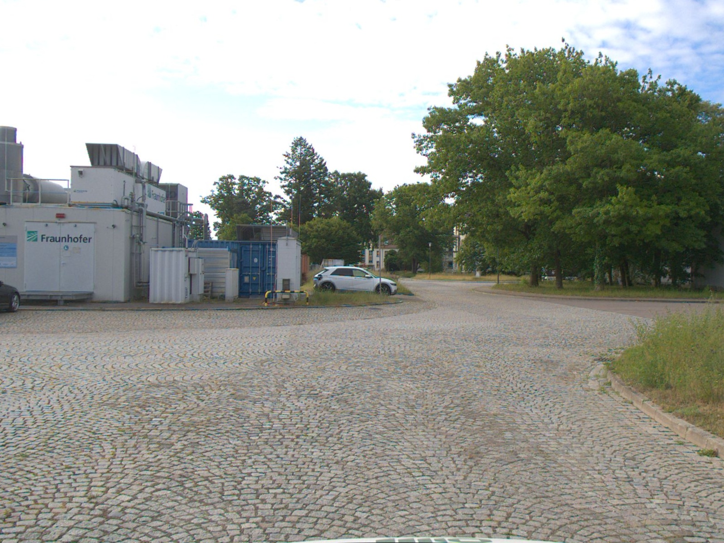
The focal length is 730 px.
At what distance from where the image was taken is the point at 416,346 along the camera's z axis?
15403 millimetres

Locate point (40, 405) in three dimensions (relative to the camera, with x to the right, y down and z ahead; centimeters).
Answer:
(-343, 136, 797)

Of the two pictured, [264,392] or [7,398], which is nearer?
[7,398]

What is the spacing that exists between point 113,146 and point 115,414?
952 inches

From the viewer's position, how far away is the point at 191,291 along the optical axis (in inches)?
1182

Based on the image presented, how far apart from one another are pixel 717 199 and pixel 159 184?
108 feet

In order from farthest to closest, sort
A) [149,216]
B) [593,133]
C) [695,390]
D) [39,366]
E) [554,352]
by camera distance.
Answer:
[593,133] > [149,216] > [554,352] > [39,366] > [695,390]

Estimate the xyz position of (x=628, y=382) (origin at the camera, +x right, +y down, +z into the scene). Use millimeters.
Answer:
(3795, 1510, 10251)

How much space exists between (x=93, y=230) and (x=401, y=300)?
53.0 ft

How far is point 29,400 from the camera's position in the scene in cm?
832

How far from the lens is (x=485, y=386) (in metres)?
10.3

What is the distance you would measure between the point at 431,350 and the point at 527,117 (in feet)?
110

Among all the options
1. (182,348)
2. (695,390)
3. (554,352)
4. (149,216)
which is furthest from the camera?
(149,216)

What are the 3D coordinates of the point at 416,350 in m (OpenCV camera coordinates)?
(1.11, 1.52, 14.71)

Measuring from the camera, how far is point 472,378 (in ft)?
36.4

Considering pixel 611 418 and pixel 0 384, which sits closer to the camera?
pixel 611 418

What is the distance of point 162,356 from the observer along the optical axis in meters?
12.6

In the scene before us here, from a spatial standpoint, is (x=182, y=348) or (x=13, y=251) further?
(x=13, y=251)

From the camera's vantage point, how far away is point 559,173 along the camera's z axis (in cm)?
4175

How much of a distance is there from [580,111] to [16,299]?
1351 inches

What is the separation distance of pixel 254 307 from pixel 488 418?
21947mm

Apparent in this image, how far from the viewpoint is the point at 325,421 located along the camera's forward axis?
25.0ft

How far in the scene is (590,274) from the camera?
175 ft
